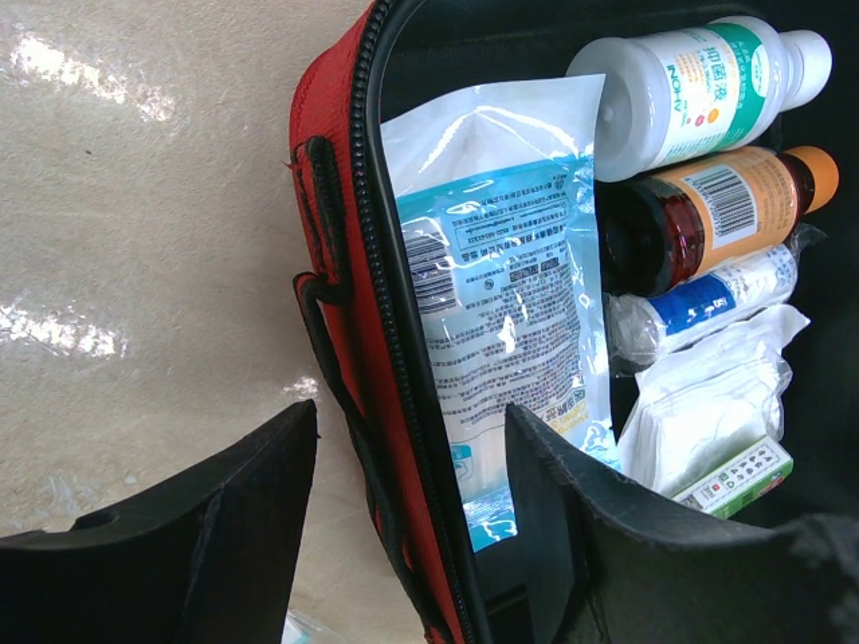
How much reach is still needed along the approach axis to get level with the white bottle cap at column 810, row 52 (cm)? Answer in a sentence. That'd be 11.9 cm.
Do we move right or left to line up with the white bottle cap at column 810, row 52? Tell me briefly. Hmm, right.
